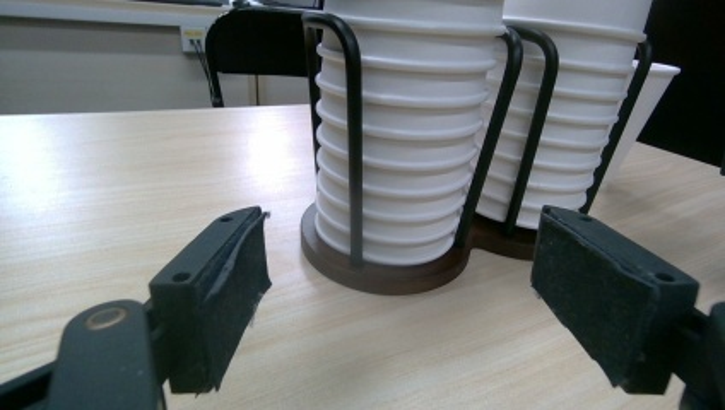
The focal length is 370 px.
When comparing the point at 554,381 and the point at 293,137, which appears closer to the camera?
the point at 554,381

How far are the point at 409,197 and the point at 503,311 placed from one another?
8.0cm

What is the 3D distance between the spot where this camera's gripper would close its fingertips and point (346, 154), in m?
0.07

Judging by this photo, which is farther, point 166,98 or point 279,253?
point 166,98

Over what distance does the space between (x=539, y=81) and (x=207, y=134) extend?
0.33m

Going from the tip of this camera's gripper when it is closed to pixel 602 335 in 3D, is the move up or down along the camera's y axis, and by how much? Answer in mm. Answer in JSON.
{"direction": "down", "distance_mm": 20}

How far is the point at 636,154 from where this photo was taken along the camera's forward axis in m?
0.46

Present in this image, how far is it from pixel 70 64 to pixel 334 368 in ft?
4.91

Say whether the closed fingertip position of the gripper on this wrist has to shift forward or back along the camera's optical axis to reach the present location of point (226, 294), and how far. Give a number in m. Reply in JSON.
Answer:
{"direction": "back", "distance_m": 0.041}

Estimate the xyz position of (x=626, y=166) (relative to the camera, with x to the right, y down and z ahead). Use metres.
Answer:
(0.299, -0.044, 0.417)

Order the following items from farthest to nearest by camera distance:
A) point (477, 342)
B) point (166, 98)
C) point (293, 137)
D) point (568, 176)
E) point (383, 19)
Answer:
point (166, 98), point (293, 137), point (568, 176), point (477, 342), point (383, 19)

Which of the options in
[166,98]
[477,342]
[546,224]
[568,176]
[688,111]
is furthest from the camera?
[166,98]

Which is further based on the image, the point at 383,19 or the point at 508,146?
the point at 508,146

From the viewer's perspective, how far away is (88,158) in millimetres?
320

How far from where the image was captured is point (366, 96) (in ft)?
0.52

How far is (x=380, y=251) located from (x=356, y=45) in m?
0.10

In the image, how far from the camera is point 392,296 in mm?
197

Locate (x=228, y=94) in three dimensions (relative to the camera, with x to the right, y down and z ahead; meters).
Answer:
(-0.527, -0.432, 1.444)

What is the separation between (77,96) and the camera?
1.24 meters

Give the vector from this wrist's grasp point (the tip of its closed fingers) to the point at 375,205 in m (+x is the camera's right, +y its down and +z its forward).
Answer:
(-0.004, -0.007, 0.071)

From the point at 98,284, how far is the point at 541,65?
0.840 feet

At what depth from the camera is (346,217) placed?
195 mm

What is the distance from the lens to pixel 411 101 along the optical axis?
15.5 centimetres

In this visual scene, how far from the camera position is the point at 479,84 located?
0.17m

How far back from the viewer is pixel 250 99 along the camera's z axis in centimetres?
149.3

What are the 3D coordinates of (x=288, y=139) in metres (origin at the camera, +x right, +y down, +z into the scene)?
(-0.082, -0.072, 0.405)

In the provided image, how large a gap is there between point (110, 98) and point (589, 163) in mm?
1510
